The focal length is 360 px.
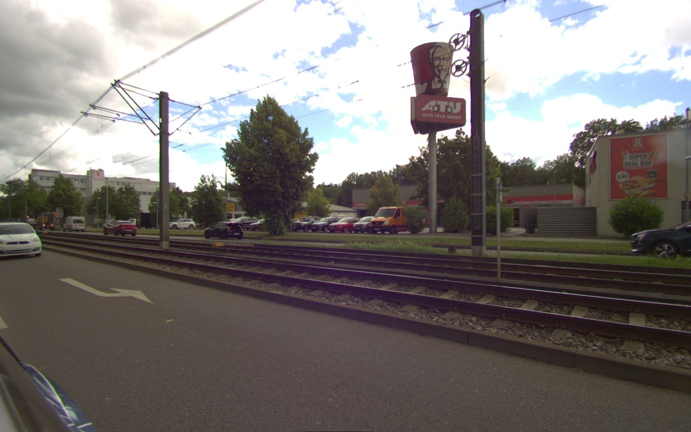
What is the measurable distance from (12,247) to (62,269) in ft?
20.1

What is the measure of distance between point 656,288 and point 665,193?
73.7 feet

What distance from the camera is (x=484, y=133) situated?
11.1 meters

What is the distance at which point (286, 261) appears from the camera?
11.1 meters

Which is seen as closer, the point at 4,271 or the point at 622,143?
the point at 4,271

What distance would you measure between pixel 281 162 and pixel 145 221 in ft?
143

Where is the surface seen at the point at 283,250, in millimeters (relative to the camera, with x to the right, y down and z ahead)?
(-2502, 1496, 15761)

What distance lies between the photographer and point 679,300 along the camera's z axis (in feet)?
17.3

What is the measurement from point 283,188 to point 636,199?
23.6m

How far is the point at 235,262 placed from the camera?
1137 cm

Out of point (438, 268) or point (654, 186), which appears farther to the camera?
point (654, 186)

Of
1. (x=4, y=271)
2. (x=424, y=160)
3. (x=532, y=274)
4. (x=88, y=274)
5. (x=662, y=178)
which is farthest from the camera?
(x=424, y=160)

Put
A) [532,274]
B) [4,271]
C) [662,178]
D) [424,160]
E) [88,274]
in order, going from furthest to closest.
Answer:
[424,160] > [662,178] > [4,271] > [88,274] > [532,274]

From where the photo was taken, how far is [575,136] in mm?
72706

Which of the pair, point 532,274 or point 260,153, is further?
point 260,153

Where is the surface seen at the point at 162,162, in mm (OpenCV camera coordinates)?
(-8477, -2422, 17175)

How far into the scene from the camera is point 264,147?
29255mm

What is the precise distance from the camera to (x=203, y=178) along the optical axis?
50343 millimetres

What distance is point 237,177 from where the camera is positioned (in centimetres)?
3213

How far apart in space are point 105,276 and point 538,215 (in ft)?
94.0

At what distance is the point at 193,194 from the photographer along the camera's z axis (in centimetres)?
5135

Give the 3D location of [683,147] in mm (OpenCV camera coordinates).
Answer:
(21440, -4088, 22444)

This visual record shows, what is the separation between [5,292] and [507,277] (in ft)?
36.6
